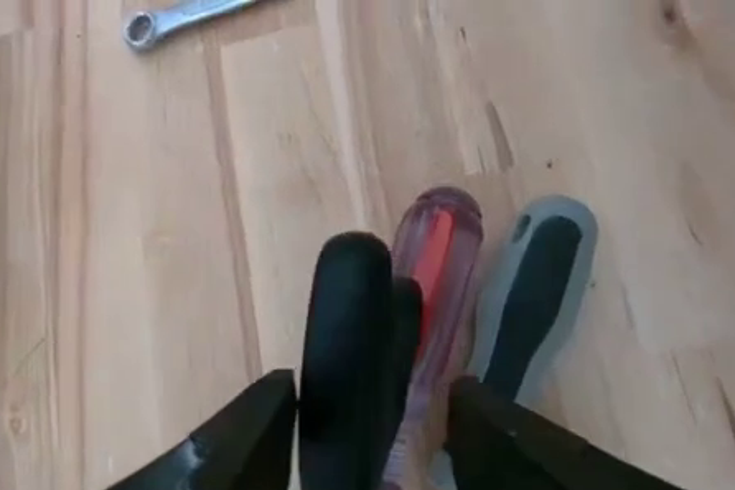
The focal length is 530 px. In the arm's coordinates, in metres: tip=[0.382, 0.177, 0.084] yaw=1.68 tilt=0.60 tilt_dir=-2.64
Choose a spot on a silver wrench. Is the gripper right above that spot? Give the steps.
Silver wrench: at (150, 25)
Going straight down, the gripper lands at: (375, 388)
Offset right in the picture ~ -0.113 m
Offset up in the picture ~ 0.164 m
Picture right, in the arm's axes = (cos(yaw), sin(yaw)) = (cos(1.68), sin(1.68)) = (-0.109, 0.994)
Picture up, in the arm's axes = (-sin(yaw), cos(yaw)) = (-0.994, -0.109)
Move = offset right * picture right + offset up * picture up = -0.113 * (-0.109, 0.994) + 0.164 * (-0.994, -0.109) = (-0.151, -0.130) m
Target = tip + move = (0.382, 0.177) + (-0.151, -0.130) = (0.231, 0.047) m
Distance to move = sqrt((-0.151)**2 + (-0.130)**2) = 0.199 m
Lined up (within 0.02 m)? 0.199 >= 0.02, so no
